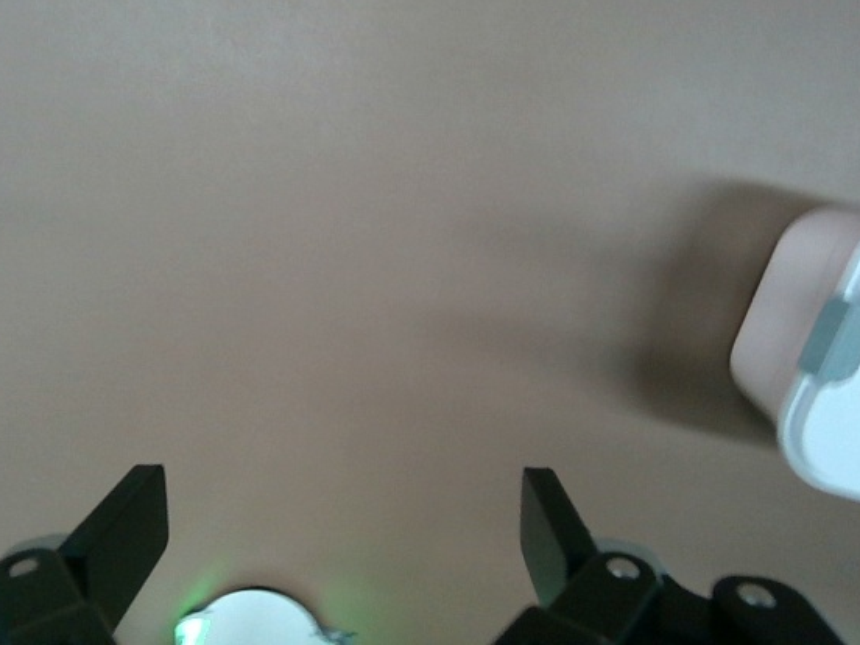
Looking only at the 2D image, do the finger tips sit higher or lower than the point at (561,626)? In the 2D image, the finger tips appear higher than the point at (561,626).
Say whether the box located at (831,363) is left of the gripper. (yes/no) No
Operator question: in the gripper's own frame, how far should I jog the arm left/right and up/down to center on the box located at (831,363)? Move the gripper 34.5 cm right and 2.7 cm down.
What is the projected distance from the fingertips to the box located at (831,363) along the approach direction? The box located at (831,363): 28.3 cm.
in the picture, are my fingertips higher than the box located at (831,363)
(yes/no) No.
